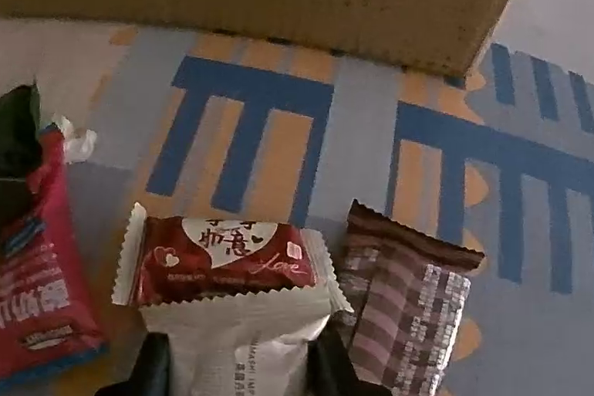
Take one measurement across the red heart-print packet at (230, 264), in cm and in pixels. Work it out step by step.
Real span ≈ 5.0 cm
Opposite edges: (135, 262), (313, 267)
Span in pixels = √((313 - 135)² + (267 - 262)²) = 178 px
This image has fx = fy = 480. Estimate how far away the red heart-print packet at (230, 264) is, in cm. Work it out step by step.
Distance from the camera = focal length · real span / span in pixels = 480 · 5.0 / 178 = 13.5 cm
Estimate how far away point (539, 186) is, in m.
0.158
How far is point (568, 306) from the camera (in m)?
0.138
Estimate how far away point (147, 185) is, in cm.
16.0
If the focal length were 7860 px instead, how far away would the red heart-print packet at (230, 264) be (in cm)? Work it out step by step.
Distance from the camera = focal length · real span / span in pixels = 7860 · 5.0 / 178 = 220.8 cm
